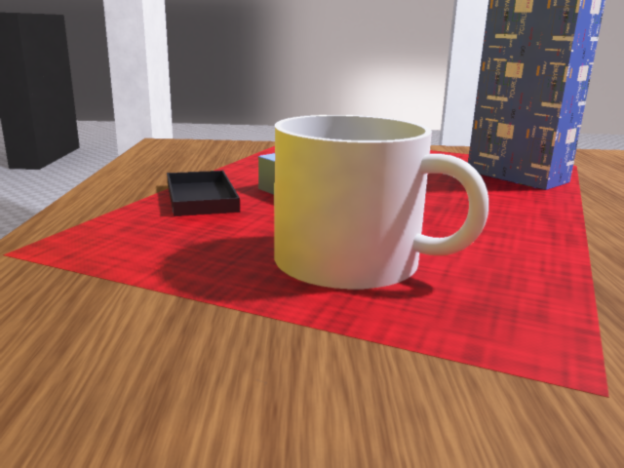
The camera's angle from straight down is 69 deg.
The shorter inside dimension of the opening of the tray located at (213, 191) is 4.6 cm.
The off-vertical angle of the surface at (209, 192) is 90 deg.
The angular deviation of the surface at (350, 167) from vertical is 0 deg.
